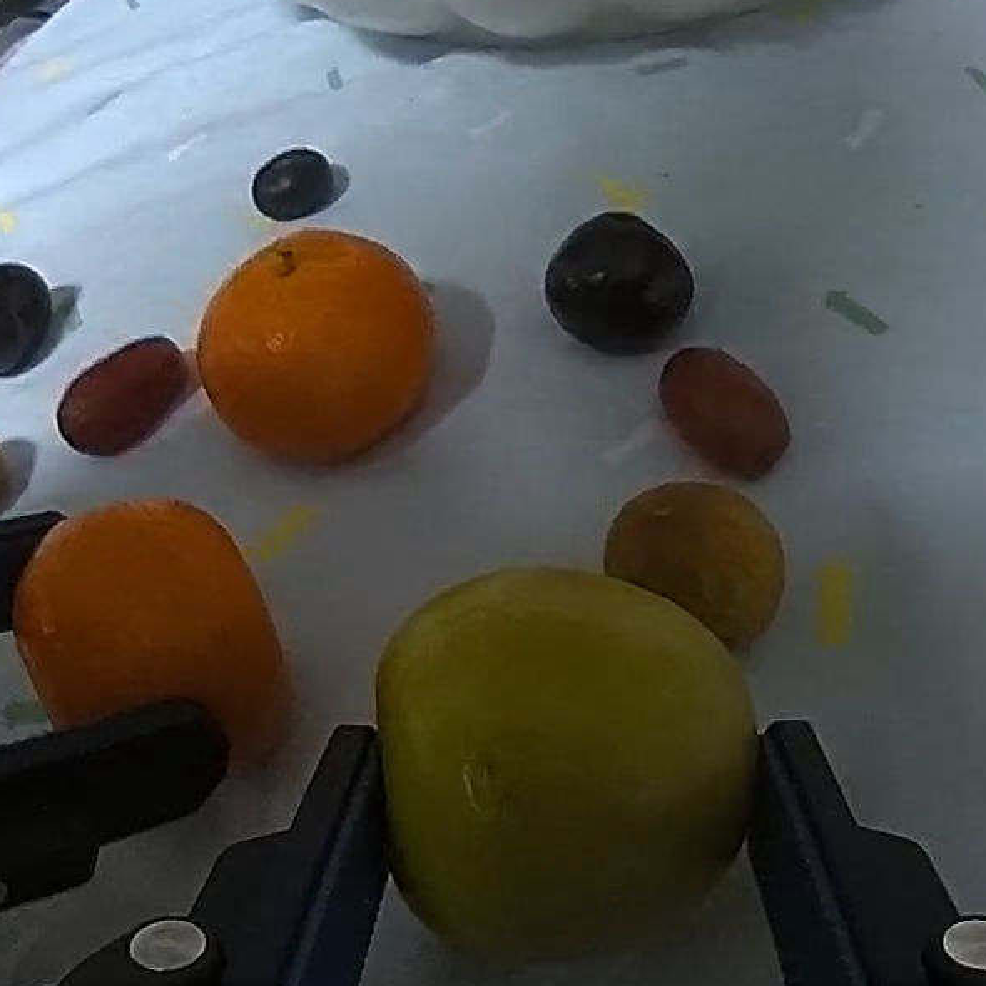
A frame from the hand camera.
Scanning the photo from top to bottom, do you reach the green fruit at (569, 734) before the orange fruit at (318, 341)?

no

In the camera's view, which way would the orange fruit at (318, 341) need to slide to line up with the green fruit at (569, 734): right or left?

right

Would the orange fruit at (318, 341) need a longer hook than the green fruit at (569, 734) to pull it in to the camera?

yes

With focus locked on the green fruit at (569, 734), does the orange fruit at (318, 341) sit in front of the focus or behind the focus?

behind the focus

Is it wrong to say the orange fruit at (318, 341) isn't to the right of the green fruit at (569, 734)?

no

